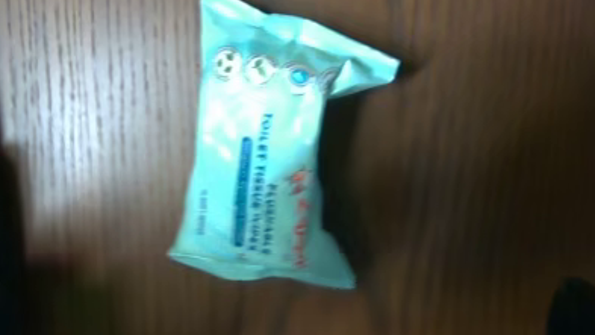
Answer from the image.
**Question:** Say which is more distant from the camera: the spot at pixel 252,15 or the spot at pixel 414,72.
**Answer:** spot at pixel 414,72

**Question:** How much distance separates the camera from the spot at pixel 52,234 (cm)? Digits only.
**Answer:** 24.1

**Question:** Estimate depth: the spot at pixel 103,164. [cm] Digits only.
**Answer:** 23.4

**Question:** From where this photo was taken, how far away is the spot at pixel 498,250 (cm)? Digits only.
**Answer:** 24.4

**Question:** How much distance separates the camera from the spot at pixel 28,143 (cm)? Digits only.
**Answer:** 23.2

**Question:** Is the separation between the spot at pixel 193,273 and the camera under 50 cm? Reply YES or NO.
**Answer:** YES

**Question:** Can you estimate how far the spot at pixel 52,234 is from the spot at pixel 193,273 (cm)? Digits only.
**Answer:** 7.5

